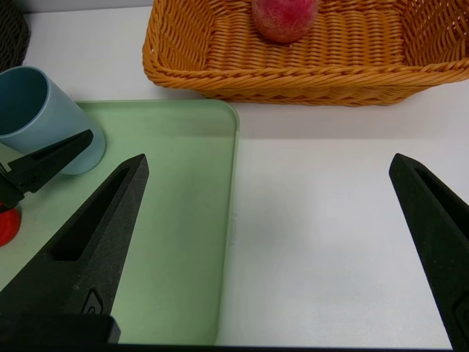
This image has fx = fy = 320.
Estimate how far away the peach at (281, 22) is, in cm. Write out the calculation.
Real size ≈ 6.5 cm
Endpoints: (253, 22), (314, 22)
Size in the image = 314 − 253 = 61 px
Distance = focal length × real size ÷ size in the image = 320 × 6.5 ÷ 61 = 34.1 cm
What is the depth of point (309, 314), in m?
0.279
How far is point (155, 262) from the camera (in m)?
0.312
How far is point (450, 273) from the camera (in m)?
0.077
